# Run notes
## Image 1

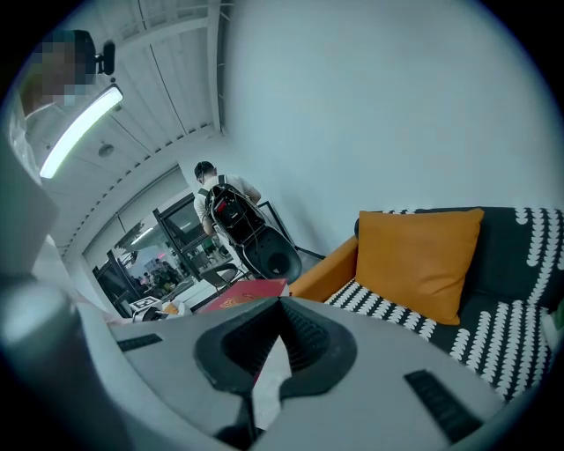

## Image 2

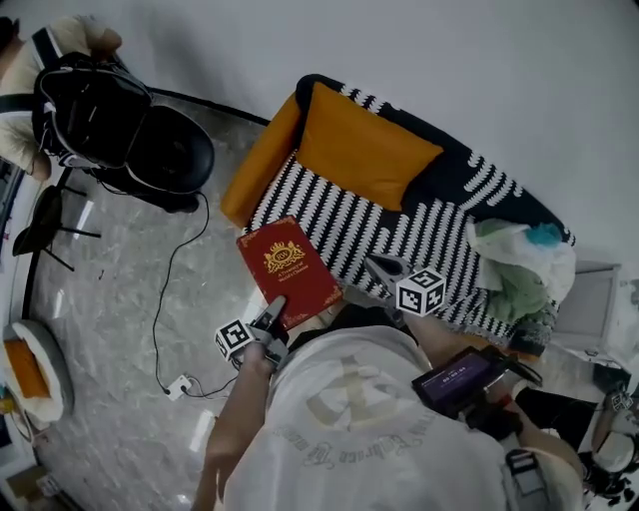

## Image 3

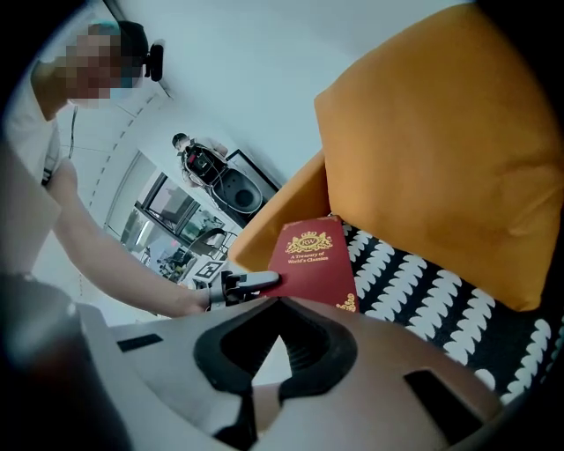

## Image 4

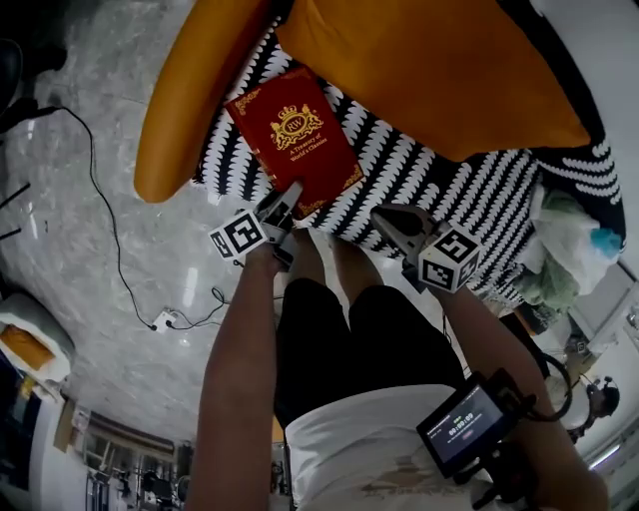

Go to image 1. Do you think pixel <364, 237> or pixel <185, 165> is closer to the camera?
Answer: Pixel <364, 237>
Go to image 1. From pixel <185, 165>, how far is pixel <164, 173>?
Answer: 0.53 meters
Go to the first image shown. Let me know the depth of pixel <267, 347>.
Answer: 0.08 meters
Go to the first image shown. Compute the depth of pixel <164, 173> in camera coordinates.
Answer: 1.90 meters
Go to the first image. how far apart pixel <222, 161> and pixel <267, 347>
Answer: 2.56 meters
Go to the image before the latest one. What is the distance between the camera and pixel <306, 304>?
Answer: 0.09 meters
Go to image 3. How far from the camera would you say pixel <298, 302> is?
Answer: 0.10 meters
